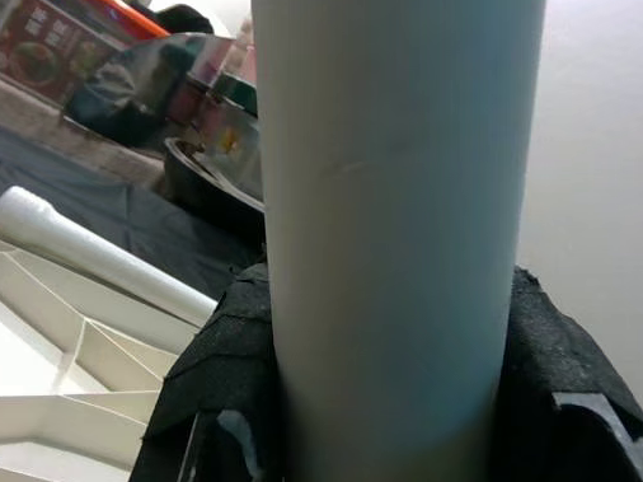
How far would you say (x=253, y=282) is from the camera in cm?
8.0

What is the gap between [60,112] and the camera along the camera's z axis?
41.12 inches

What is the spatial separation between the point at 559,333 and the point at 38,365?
0.381 meters

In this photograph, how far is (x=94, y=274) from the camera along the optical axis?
47.0 centimetres

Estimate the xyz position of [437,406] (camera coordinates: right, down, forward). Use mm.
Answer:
(14, 19, 61)

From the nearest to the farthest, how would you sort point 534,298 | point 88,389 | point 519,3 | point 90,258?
point 519,3 < point 534,298 < point 88,389 < point 90,258

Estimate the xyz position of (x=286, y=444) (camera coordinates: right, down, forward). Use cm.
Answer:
(-0.5, 2.7, 7.1)

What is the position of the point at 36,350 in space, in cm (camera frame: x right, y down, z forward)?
(-20.4, 7.8, 37.7)

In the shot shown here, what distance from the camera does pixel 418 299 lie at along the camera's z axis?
0.057 meters

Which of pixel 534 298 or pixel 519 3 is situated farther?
pixel 534 298

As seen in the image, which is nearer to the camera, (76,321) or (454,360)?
(454,360)

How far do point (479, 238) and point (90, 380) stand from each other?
0.388 m

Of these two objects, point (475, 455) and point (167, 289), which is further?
point (167, 289)

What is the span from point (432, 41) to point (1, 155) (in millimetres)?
767

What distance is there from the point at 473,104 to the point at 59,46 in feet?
3.830

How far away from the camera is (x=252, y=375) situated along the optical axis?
6.3 centimetres

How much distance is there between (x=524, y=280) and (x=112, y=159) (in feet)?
3.763

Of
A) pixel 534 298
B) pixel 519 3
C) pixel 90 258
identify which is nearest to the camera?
pixel 519 3

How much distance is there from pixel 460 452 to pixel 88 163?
1.159m

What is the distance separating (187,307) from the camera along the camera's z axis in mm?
506

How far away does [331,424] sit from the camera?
64mm

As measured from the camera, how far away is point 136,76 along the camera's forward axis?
1.095 metres

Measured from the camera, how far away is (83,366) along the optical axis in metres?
0.388
